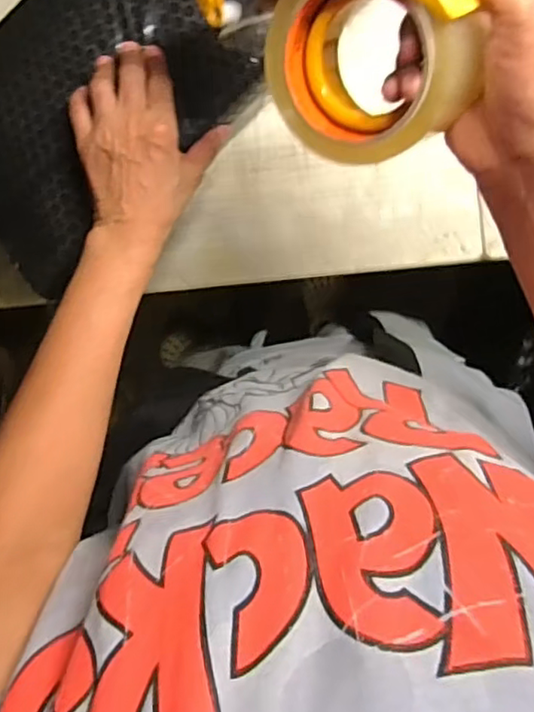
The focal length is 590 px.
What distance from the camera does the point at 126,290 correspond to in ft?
1.256

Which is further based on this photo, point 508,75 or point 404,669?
point 508,75

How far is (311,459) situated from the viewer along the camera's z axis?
299 mm

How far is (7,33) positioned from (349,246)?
350 millimetres

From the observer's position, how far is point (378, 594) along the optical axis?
22.6cm

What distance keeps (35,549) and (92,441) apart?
6.7cm

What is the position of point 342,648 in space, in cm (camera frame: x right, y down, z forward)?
(2.2, 8.9, 21.4)

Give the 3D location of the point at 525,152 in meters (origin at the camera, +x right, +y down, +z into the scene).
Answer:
(0.116, -0.093, 0.262)

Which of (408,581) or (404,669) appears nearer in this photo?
(404,669)

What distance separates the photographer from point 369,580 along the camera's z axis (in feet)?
0.755

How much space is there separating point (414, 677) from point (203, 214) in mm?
426

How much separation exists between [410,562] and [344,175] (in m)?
0.399

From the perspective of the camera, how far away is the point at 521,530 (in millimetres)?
245

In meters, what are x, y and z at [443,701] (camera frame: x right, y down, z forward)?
(0.049, 0.094, 0.197)

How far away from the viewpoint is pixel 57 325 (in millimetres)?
372

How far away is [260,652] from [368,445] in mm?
110

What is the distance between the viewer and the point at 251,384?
1.439 feet

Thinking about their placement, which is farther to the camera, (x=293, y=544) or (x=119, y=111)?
(x=119, y=111)

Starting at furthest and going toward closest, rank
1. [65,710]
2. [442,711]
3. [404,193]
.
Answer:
[404,193] → [65,710] → [442,711]

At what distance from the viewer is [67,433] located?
14.25 inches

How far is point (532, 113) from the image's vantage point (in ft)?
0.813

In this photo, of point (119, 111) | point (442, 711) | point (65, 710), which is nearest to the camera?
point (442, 711)

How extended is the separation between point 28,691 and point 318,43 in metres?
0.314
